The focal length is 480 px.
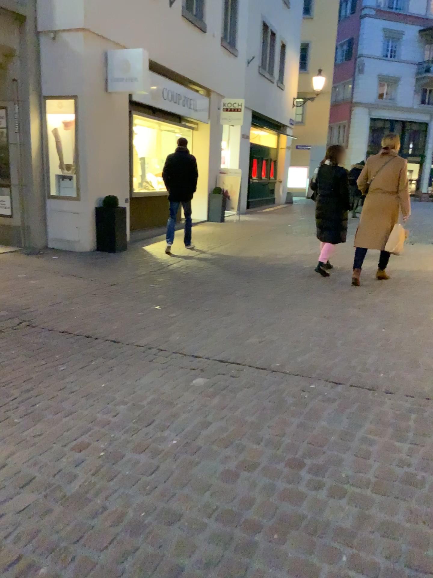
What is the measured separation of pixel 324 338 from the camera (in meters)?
3.67

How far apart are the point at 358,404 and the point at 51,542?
5.48 feet

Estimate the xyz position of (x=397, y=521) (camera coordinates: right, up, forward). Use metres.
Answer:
(0.66, -0.87, 1.74)

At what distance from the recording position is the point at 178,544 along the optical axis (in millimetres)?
1656

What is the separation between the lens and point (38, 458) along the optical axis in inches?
86.5

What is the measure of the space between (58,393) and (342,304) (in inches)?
110

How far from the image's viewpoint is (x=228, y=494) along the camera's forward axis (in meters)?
1.91

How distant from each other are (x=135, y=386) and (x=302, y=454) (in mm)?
1170

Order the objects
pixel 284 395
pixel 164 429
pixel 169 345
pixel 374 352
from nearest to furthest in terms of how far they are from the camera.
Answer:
pixel 164 429 < pixel 284 395 < pixel 374 352 < pixel 169 345

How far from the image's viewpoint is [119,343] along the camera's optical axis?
3.67 meters

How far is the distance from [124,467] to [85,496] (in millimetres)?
226

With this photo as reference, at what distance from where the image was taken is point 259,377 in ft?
9.90

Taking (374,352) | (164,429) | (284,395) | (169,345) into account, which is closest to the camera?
(164,429)

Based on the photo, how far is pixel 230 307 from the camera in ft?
15.0

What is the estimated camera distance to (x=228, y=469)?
2070 mm

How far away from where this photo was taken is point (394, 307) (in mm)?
4379

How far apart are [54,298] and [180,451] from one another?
127 inches

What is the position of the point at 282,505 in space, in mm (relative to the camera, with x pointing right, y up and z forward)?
(256, -860, 1840)

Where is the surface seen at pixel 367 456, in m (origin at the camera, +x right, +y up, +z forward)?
(0.68, -0.78, 2.13)

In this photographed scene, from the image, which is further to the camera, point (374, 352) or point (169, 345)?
point (169, 345)

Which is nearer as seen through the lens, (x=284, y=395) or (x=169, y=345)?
(x=284, y=395)

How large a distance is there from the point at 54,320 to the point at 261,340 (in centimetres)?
190
